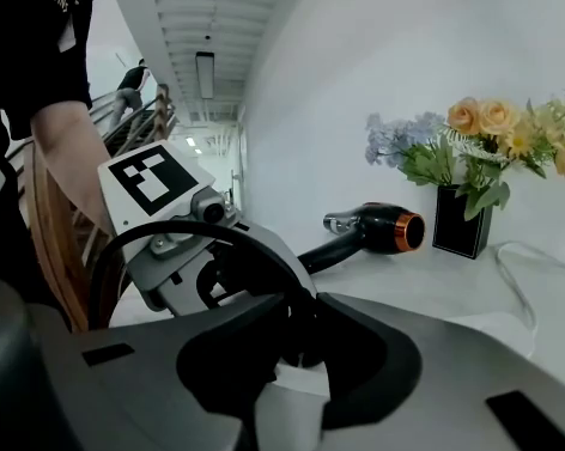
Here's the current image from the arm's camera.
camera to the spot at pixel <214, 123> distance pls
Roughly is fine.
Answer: Looks like 150 inches.
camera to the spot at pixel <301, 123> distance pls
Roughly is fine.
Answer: Looks like 38 inches.
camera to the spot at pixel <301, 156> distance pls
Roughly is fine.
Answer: Looks like 41 inches.
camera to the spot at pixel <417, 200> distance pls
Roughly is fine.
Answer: Looks like 16 inches.
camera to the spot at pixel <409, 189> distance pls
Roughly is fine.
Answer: Looks like 16 inches.
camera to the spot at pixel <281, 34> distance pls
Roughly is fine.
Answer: Looks like 41 inches.
